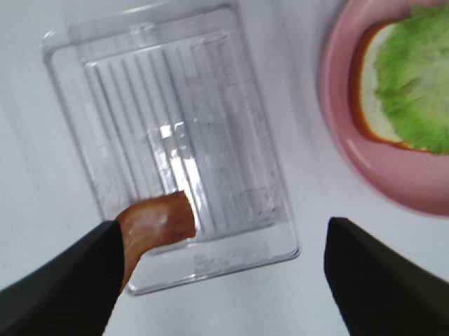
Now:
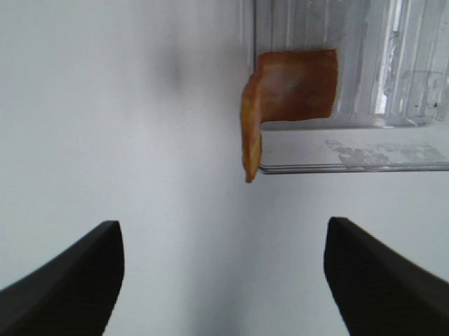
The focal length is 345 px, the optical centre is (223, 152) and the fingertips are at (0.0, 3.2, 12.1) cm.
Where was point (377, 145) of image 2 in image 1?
[228, 252]
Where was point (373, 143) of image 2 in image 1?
[228, 250]
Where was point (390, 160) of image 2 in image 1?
[229, 264]
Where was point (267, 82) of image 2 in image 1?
[142, 223]
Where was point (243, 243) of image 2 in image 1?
out of view
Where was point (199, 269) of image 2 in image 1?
out of view
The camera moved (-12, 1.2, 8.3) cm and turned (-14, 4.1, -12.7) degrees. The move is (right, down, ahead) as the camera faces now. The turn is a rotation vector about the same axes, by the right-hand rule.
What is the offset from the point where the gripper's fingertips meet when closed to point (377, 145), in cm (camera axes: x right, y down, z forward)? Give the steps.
In image 1: (228, 252)
Lens distortion: small
Corrected for the turn = (228, 252) rotated by (14, -4.1, 12.7) degrees = (191, 162)
Disparity in x = 191 - 377 = -186 px
Pixels from centre = 191 - 223 = -32 px
Depth = (focal length × move right - pixels from centre × move ahead) / disparity = (345 × (-12) - (-32) × 8.3) / (-186) = (-4140 - (-265.6)) / (-186) = -3874.4 / (-186) = 20.8 cm
Right of the camera = (x - centre x) × depth / focal length = (377 - 223) × 20.8 / 345 = 9.3 cm
Down from the camera = (y - centre y) × depth / focal length = (145 - 152) × 20.8 / 345 = -0.4 cm
Offset = (right, down, depth) - fingertips = (9.3, -0.4, 20.8) - (0.0, 3.2, 12.1) = (9.3, -3.6, 8.7) cm
Between the fingers? no
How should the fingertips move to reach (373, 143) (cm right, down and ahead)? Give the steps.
In image 1: (228, 250)
Lens distortion: small
Corrected for the turn = (228, 250) rotated by (14, -4.1, 12.7) degrees = (192, 160)
Disparity in x = 192 - 373 = -181 px
Pixels from centre = 192 - 223 = -31 px
Depth = (focal length × move right - pixels from centre × move ahead) / disparity = (345 × (-12) - (-31) × 8.3) / (-181) = (-4140 - (-257.3)) / (-181) = -3882.7 / (-181) = 21.5 cm
Right of the camera = (x - centre x) × depth / focal length = (373 - 223) × 21.5 / 345 = 9.3 cm
Down from the camera = (y - centre y) × depth / focal length = (143 - 152) × 21.5 / 345 = -0.6 cm
Offset = (right, down, depth) - fingertips = (9.3, -0.6, 21.5) - (0.0, 3.2, 12.1) = (9.3, -3.8, 9.4) cm
Between the fingers? no
